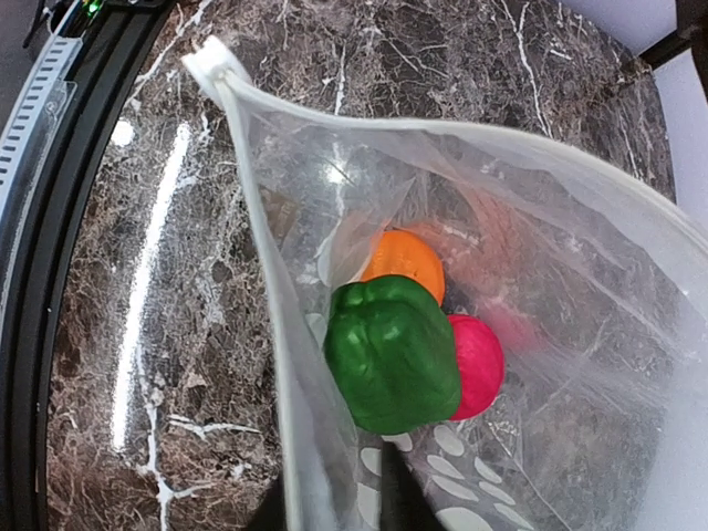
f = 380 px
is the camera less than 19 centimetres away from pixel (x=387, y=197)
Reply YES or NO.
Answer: NO
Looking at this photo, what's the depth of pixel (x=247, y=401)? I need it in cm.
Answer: around 26.9 centimetres
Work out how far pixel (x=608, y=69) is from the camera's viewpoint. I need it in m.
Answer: around 0.417 metres
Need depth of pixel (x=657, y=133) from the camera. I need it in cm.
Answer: around 42.5 centimetres
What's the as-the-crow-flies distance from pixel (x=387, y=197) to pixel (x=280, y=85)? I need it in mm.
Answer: around 138 millimetres
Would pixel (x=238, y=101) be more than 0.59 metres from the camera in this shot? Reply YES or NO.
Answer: NO
